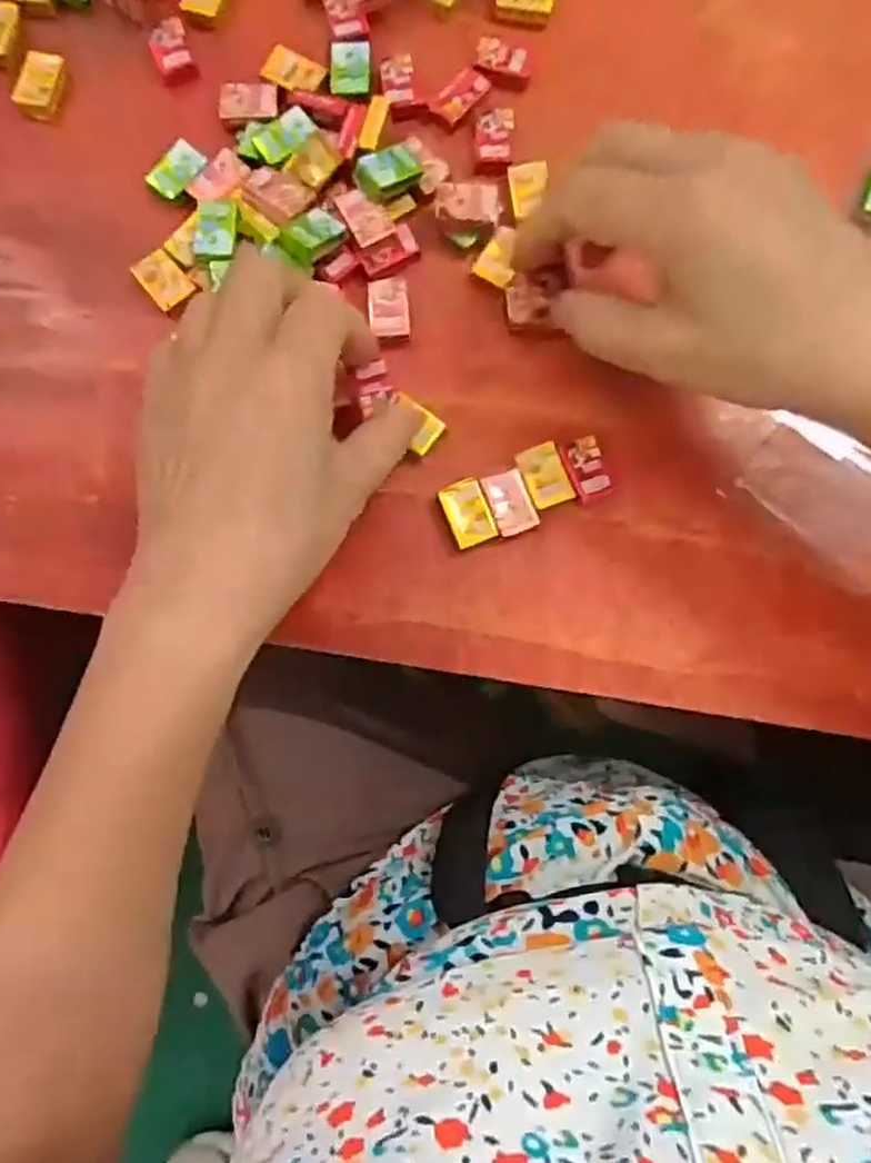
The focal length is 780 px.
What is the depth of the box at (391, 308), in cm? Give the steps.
Opposite edges: (389, 277), (389, 341)
True size ≈ 2.7 cm
Apparent size = 341 − 277 = 64 px
Depth = focal length × true size / apparent size = 780 × 2.7 / 64 = 32.9 cm
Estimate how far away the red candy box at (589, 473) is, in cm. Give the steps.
Opposite edges: (576, 438), (597, 497)
True size ≈ 2.5 cm
Apparent size = √((597 − 576)² + (497 − 438)²) = 63 px
Depth = focal length × true size / apparent size = 780 × 2.5 / 63 = 31.0 cm
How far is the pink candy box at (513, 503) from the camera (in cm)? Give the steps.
Opposite edges: (498, 472), (521, 533)
True size ≈ 2.6 cm
Apparent size = √((521 − 498)² + (533 − 472)²) = 65 px
Depth = focal length × true size / apparent size = 780 × 2.6 / 65 = 31.2 cm
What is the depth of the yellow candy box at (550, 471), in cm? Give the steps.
Opposite edges: (532, 446), (557, 506)
True size ≈ 2.6 cm
Apparent size = √((557 − 532)² + (506 − 446)²) = 65 px
Depth = focal length × true size / apparent size = 780 × 2.6 / 65 = 31.2 cm
